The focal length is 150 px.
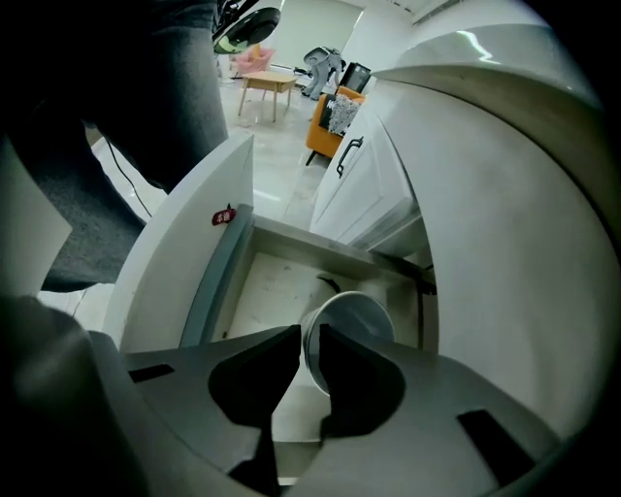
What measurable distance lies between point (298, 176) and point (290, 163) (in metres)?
0.153

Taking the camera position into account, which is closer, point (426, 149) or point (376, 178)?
point (426, 149)

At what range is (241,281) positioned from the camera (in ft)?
0.496

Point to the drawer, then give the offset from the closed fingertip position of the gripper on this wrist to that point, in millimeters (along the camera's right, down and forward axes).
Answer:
(220,284), offset (-58, -30, -12)

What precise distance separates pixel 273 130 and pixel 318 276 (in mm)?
1605

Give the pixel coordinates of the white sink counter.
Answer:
(504,243)

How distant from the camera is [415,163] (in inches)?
4.30

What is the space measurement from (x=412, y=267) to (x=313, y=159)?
1232 millimetres

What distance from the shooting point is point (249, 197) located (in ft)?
0.445

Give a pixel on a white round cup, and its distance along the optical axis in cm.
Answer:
(354, 317), 12.3 cm

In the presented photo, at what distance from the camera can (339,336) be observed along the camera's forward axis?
81 millimetres

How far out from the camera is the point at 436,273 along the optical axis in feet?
0.235

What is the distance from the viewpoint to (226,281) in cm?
10.2

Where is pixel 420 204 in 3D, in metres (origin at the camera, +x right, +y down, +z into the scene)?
(0.090, -0.040, 0.098)

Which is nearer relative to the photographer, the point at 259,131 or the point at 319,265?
the point at 319,265

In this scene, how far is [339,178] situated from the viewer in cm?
39.6

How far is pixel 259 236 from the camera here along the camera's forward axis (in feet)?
0.489

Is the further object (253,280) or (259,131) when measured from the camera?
(259,131)

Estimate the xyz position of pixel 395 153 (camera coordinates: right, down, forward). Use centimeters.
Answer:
(10.8, -12.6, 14.7)

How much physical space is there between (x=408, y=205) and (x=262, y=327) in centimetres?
20.2
